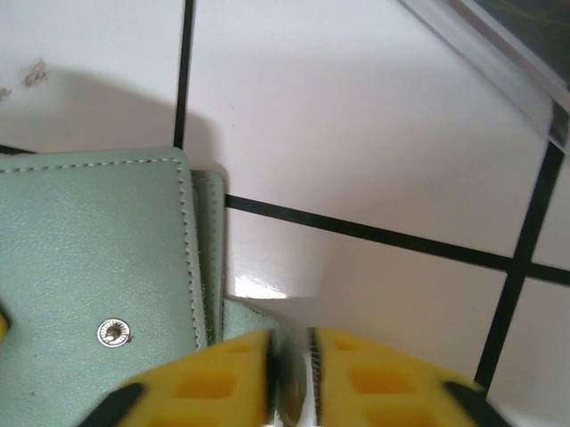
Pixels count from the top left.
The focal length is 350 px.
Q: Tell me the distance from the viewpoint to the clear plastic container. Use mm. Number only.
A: 76
